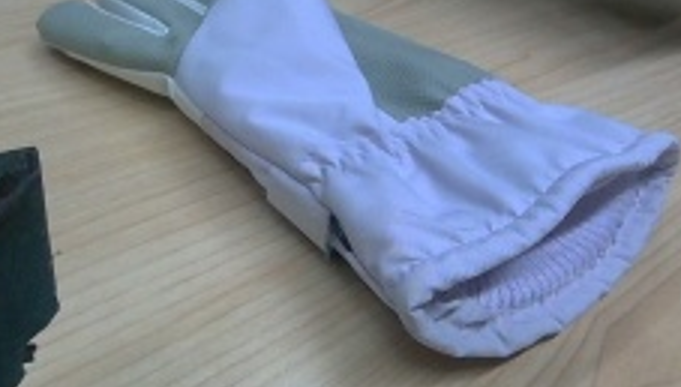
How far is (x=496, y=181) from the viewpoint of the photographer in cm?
16.7

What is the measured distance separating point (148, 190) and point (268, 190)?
0.147ft

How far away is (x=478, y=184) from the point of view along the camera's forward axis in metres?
0.166

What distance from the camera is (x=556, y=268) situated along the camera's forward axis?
0.561 ft

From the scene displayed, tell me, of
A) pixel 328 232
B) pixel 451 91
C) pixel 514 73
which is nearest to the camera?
pixel 328 232

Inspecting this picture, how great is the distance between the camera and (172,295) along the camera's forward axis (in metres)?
0.174

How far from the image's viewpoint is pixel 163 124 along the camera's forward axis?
0.241 metres

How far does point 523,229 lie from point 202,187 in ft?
0.352

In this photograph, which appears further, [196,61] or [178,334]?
[196,61]

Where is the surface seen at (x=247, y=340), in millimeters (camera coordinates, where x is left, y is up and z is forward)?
(24, -37, 165)

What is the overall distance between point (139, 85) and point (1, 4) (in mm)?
118

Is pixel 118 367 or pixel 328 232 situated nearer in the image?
pixel 118 367

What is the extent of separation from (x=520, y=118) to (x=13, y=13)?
255 mm

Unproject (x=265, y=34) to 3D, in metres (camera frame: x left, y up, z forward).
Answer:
(0.025, 0.053, 0.214)

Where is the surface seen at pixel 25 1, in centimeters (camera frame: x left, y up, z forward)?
(16.3, 9.9, 32.4)

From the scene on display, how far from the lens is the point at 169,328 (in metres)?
0.165

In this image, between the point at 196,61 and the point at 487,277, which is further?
the point at 196,61

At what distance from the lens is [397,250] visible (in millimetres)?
147

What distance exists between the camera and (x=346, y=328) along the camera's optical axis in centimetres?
17.1

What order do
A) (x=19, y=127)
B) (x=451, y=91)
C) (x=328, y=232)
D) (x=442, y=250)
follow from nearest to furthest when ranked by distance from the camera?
(x=442, y=250), (x=328, y=232), (x=451, y=91), (x=19, y=127)

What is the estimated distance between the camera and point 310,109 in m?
0.191

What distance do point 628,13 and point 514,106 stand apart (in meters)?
0.222

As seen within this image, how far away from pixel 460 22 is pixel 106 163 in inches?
8.17
